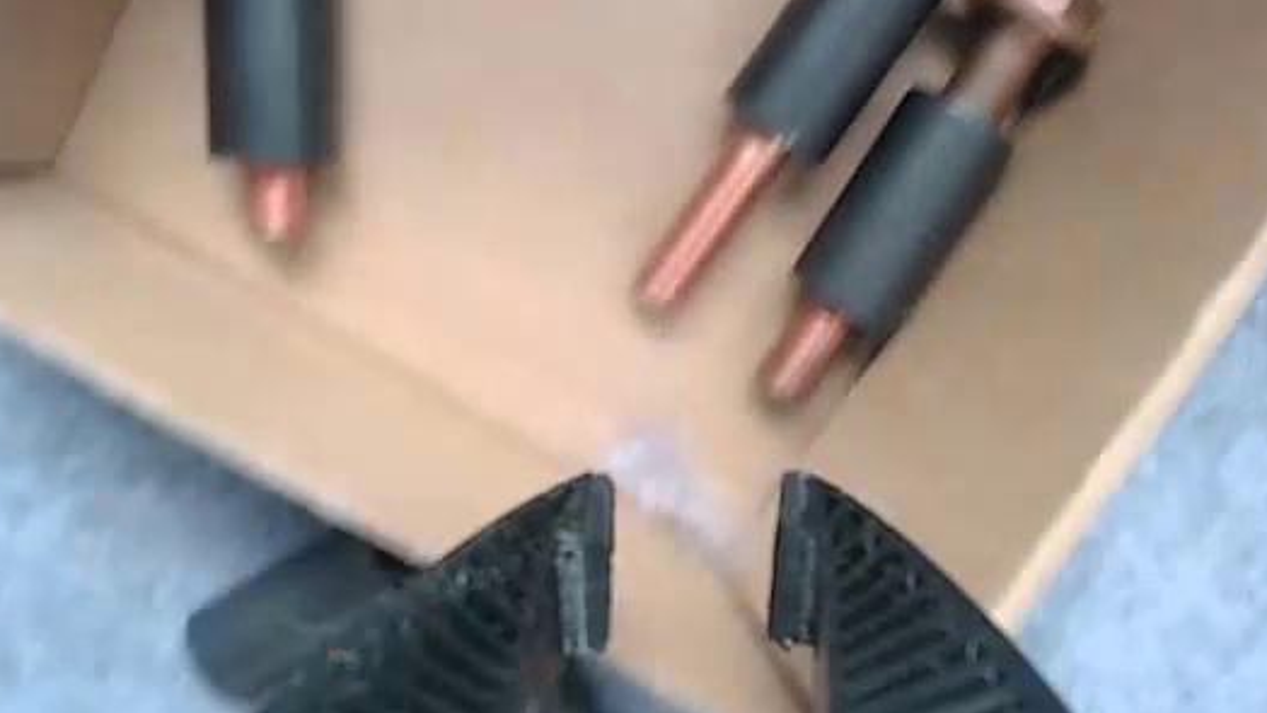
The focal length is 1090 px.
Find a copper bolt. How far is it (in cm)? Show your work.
Pixel: (816, 337)
Opposite edges: (772, 400), (835, 311)
Size in pixels = √((835 − 772)² + (400 − 311)²) = 109 px
Actual size ≈ 1.7 cm
Distance = focal length × actual size ÷ size in pixels = 1090 × 1.7 ÷ 109 = 17.0 cm
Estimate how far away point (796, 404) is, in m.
0.174
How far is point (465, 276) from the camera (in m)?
0.171
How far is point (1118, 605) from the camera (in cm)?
18.2
